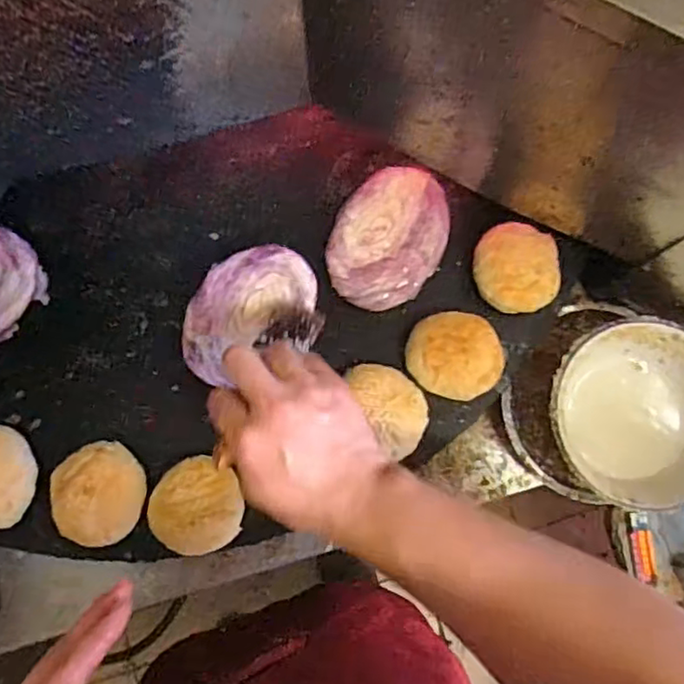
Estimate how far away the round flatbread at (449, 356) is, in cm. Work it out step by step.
Endpoints: (404, 356), (505, 356)
Actual size ≈ 8.1 cm
Size in the image = 505 − 404 = 101 px
Focal length ≈ 640 px
Depth = focal length × actual size / size in the image = 640 × 8.1 / 101 = 51.3 cm
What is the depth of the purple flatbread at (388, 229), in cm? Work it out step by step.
Endpoints: (387, 166), (387, 310)
Actual size ≈ 12.2 cm
Size in the image = 310 − 166 = 144 px
Depth = focal length × actual size / size in the image = 640 × 12.2 / 144 = 54.2 cm
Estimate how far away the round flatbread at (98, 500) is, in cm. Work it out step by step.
Endpoints: (99, 440), (99, 547)
Actual size ≈ 8.4 cm
Size in the image = 547 − 440 = 107 px
Depth = focal length × actual size / size in the image = 640 × 8.4 / 107 = 50.2 cm
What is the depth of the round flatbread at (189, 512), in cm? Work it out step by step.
Endpoints: (196, 455), (195, 556)
Actual size ≈ 7.8 cm
Size in the image = √((196 − 195)² + (556 − 455)²) = 101 px
Depth = focal length × actual size / size in the image = 640 × 7.8 / 101 = 49.4 cm
